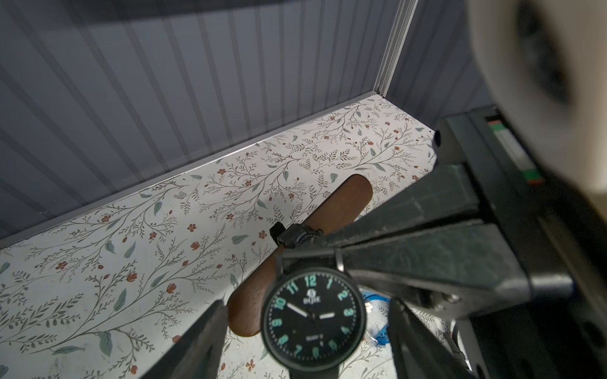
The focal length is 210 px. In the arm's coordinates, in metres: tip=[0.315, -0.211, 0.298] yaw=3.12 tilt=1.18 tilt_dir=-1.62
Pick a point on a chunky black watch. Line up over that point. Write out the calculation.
Chunky black watch: pixel (313, 312)
Where the gripper would land: (303, 309)
Gap right in the image ~ 0.002 m
Gap up in the image ~ -0.005 m
Image right, in the arm's axes = (cos(yaw), sin(yaw)) = (cos(3.12), sin(3.12)) = (-1.000, 0.022)
Image up, in the arm's axes = (-sin(yaw), cos(yaw)) = (-0.022, -1.000)
Move = gap right * image right + gap up * image up = 0.002 * (-1.000, 0.022) + (-0.005) * (-0.022, -1.000) = (-0.002, 0.005) m
Goal = tip + move = (0.315, -0.211) + (-0.002, 0.005) = (0.313, -0.206) m
Distance to move = sqrt((-0.002)**2 + 0.005**2) = 0.005 m
Lined up before moving (within 0.02 m)? 0.005 < 0.02, so yes
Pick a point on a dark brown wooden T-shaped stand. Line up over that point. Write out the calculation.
Dark brown wooden T-shaped stand: pixel (338, 211)
Where the gripper would land: (303, 309)
Gap right in the image ~ 0.054 m
Gap up in the image ~ 0.140 m
Image right, in the arm's axes = (cos(yaw), sin(yaw)) = (cos(3.12), sin(3.12)) = (-1.000, 0.022)
Image up, in the arm's axes = (-sin(yaw), cos(yaw)) = (-0.022, -1.000)
Move = gap right * image right + gap up * image up = 0.054 * (-1.000, 0.022) + 0.140 * (-0.022, -1.000) = (-0.057, -0.139) m
Goal = tip + move = (0.315, -0.211) + (-0.057, -0.139) = (0.258, -0.350) m
Distance to move = sqrt((-0.057)**2 + (-0.139)**2) = 0.150 m
Lined up before moving (within 0.02 m)? 0.150 >= 0.02, so no
